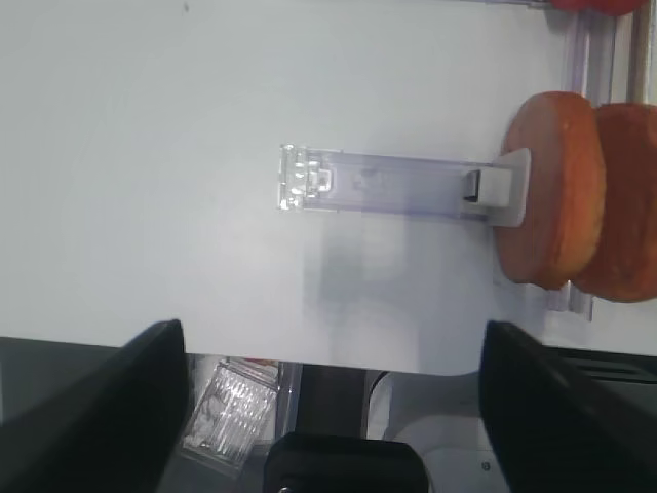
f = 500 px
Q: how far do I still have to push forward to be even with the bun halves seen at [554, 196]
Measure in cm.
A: About 9.9 cm.
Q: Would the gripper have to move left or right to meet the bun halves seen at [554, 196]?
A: Right.
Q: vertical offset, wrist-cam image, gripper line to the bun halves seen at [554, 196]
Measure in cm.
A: Up 0.3 cm.
